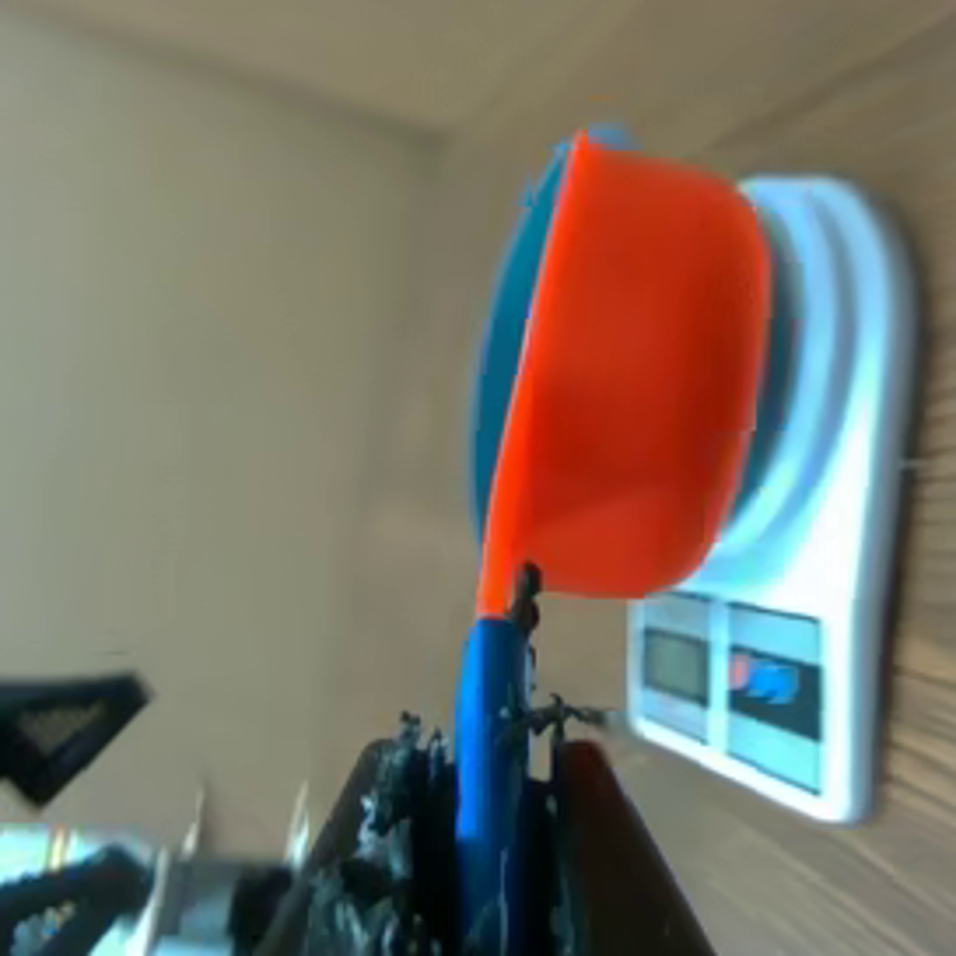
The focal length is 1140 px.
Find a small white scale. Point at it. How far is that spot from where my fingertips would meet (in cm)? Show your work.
Where the fingertips would meet: pixel (521, 801), depth: about 9.5 cm
Small white scale: pixel (754, 653), depth: about 40.0 cm
Ahead = object depth - fingertip depth = 40.0 - 9.5 = 30.5 cm
Right of the fingertips: about 8.1 cm
Down from the fingertips: about 6.0 cm
Total distance = sqrt(ahead^2 + right^2 + down^2) = sqrt(30.5^2 + 8.1^2 + 6.0^2) = 32.1 cm
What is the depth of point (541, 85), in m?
0.896
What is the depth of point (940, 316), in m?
0.373
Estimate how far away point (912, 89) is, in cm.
41.5
